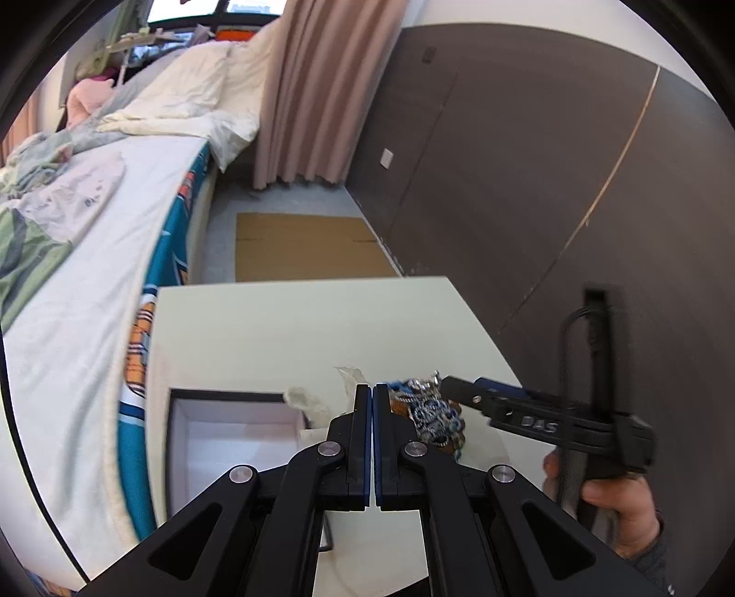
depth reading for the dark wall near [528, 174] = 64 cm
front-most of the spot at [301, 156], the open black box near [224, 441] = the open black box near [224, 441]
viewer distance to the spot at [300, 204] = 144 cm
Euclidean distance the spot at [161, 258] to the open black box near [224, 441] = 29 cm
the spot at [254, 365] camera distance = 26 cm
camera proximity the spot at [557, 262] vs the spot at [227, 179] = the spot at [557, 262]
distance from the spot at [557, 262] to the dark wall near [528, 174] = 27 cm
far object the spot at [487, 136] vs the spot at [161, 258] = the spot at [487, 136]
